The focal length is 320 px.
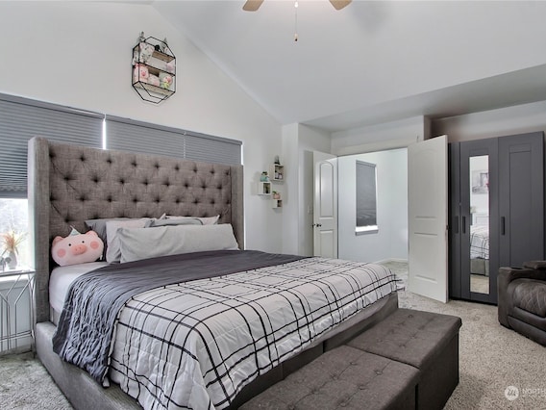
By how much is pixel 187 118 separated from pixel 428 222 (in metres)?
3.09

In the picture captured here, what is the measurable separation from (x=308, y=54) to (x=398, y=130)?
1732 mm

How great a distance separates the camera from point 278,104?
13.9ft

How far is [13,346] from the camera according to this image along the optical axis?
2.34 meters

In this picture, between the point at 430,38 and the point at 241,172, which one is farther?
the point at 241,172

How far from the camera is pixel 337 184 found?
5079 millimetres

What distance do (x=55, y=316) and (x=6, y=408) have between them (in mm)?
587

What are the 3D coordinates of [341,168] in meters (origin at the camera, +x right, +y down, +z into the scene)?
(1.23, -0.65, 5.74)

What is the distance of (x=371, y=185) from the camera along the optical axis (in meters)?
6.33

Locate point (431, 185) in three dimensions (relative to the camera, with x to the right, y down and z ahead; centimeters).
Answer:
(190, -24, 388)

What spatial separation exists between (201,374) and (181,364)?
8 centimetres

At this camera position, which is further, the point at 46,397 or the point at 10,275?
the point at 10,275

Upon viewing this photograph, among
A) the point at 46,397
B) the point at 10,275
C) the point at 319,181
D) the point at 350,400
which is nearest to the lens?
the point at 350,400

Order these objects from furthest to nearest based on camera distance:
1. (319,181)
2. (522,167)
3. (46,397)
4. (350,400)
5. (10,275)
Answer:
(319,181)
(522,167)
(10,275)
(46,397)
(350,400)

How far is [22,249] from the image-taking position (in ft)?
8.14

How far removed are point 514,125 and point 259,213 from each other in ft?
10.5

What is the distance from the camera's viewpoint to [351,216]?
583 cm

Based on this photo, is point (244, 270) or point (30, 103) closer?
point (244, 270)

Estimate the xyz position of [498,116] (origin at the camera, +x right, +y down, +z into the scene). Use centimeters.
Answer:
(269, -105, 386)

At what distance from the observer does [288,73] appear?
3.67m

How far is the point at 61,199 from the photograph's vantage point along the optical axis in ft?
8.30

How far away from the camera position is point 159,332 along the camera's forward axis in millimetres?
1156

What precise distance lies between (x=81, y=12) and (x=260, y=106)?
2234 mm
